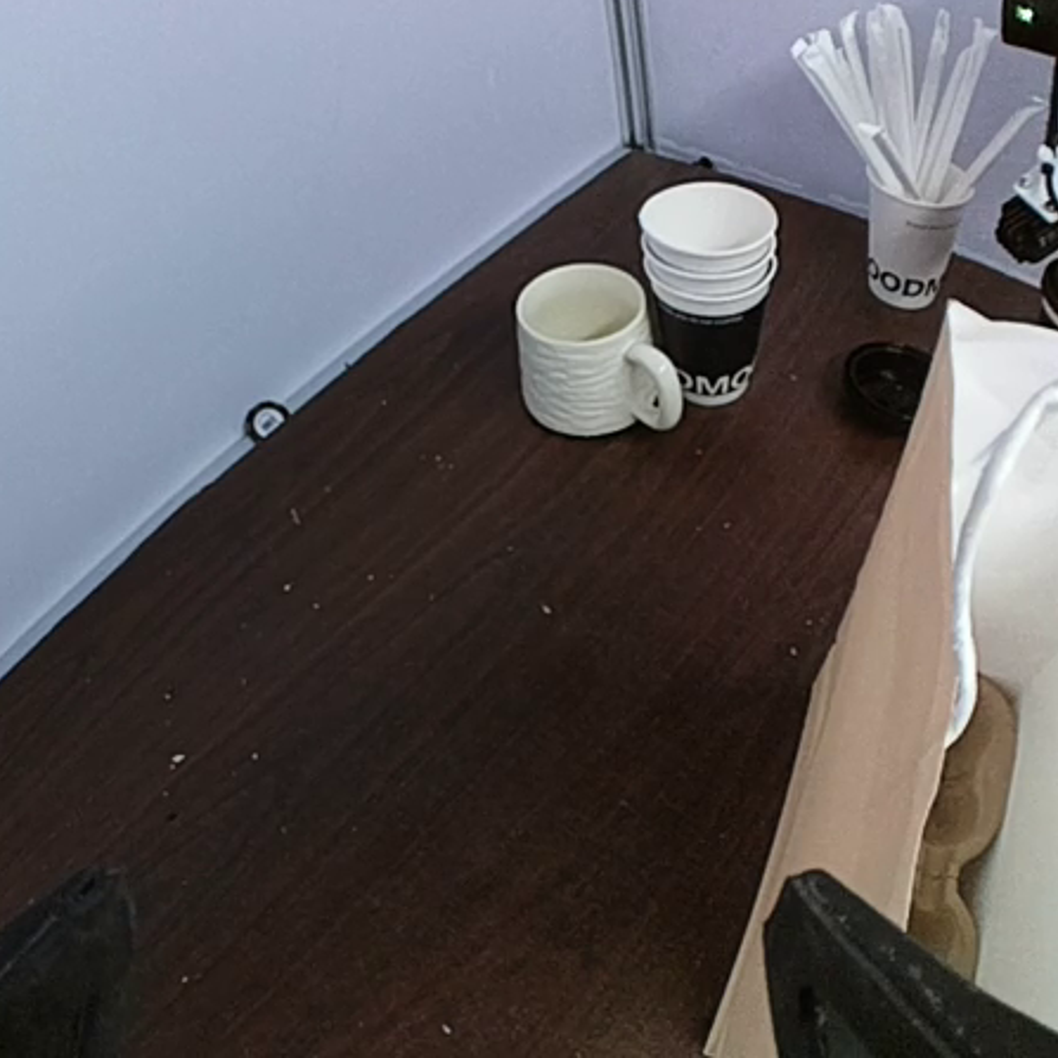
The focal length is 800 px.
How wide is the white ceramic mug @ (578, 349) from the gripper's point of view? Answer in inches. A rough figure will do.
4 inches.
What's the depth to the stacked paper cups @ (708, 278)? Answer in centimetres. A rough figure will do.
45 centimetres.
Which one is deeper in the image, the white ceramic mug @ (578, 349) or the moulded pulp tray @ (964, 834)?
The white ceramic mug.
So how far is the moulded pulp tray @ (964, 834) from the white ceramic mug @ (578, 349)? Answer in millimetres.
363 millimetres.
